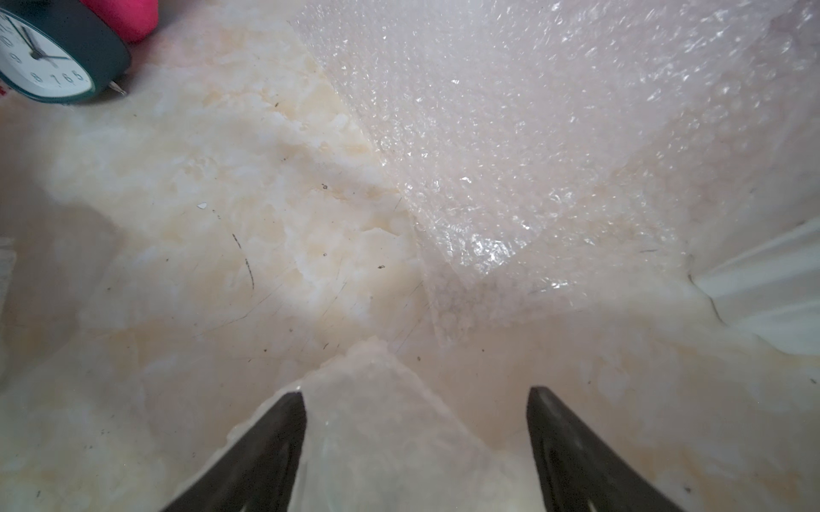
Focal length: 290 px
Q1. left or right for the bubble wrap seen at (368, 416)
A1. left

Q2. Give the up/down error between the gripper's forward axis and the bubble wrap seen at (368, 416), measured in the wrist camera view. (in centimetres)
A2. down 6.0 centimetres

